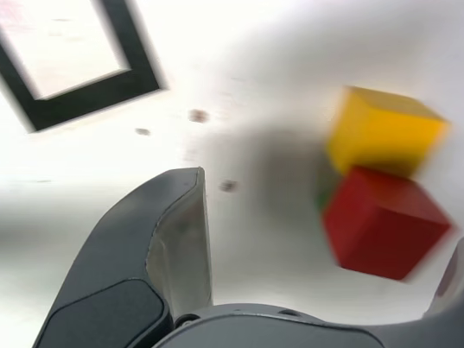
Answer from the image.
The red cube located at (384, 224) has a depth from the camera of 15 centimetres.
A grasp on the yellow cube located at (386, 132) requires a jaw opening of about 5 centimetres.
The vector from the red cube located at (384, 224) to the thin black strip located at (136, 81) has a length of 16 centimetres.
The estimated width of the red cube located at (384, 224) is 5 centimetres.
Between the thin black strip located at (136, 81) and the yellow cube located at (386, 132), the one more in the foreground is the yellow cube.
